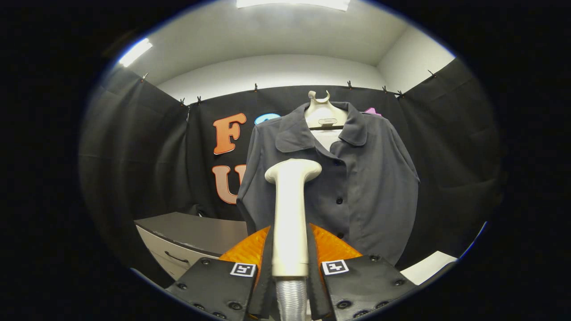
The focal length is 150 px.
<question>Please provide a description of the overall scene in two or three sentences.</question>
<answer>A dark grey collared garment with buttons hangs on a pale hanger in a space enclosed by black curtains. Large coloured letters are attached to the curtain behind it, and a cabinet with a dark top stands to the left. In the foreground, a gripper bearing square black-and-white markers holds a pale handle-like object.</answer>
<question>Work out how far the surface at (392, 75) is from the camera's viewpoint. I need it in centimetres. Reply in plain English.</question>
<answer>About 141.7 cm.</answer>
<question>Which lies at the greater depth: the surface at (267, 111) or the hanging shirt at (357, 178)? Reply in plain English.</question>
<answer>That would be the surface at (267, 111).</answer>
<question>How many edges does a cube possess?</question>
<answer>Twelve edges.</answer>
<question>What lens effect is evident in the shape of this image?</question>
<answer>Wide-angle fisheye distortion with dark borders.</answer>
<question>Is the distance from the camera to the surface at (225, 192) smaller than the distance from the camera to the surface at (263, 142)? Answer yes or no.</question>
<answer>no</answer>
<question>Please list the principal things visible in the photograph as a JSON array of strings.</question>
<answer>["dark grey buttoned garment", "pale hanger", "black curtains", "coloured letters", "cabinet with a dark top", "gripper with square markers", "pale handle-like object", "ceiling lights"]</answer>
